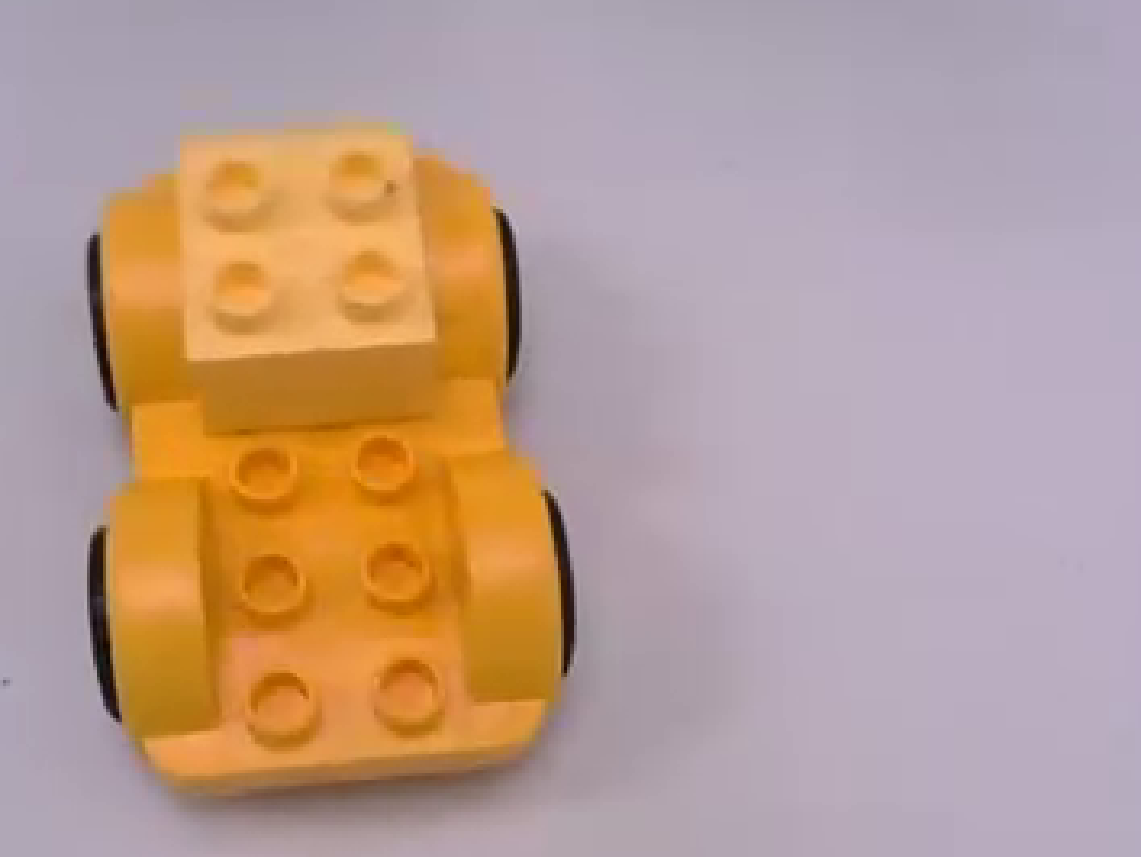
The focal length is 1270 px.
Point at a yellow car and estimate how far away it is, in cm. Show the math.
Position in the image: (336, 510)
Edges: (292, 129), (347, 781)
Size in pixels = √((347 - 292)² + (781 - 129)²) = 654 px
True size ≈ 8.7 cm
Depth = focal length × true size / size in pixels = 1270 × 8.7 / 654 = 16.9 cm
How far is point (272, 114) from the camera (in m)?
0.224
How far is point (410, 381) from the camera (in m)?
0.167
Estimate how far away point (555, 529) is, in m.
0.167
